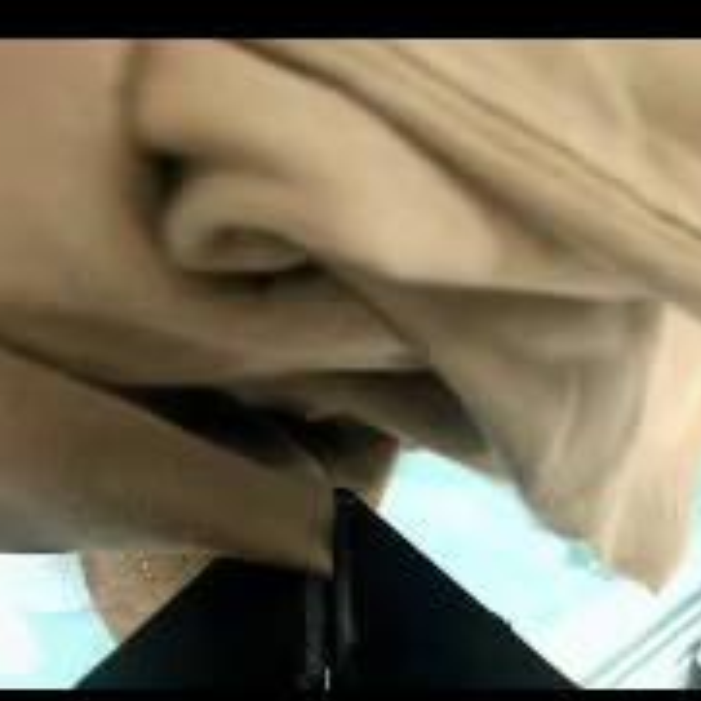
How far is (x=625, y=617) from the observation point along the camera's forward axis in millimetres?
427

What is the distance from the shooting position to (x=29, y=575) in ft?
0.559

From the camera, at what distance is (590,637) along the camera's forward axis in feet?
1.314

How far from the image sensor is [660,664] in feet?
1.561

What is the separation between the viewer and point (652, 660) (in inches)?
18.37

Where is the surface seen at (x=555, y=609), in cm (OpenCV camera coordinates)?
(8.0, 10.1, 36.1)

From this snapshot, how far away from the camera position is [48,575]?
17.3 centimetres

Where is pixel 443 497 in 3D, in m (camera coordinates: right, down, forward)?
(0.027, 0.043, 0.271)

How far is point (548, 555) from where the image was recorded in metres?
0.339

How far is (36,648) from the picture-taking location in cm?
17.8

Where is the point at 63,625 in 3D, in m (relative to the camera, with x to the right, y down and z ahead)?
(-0.056, 0.054, 0.181)

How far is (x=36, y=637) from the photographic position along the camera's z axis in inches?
6.96
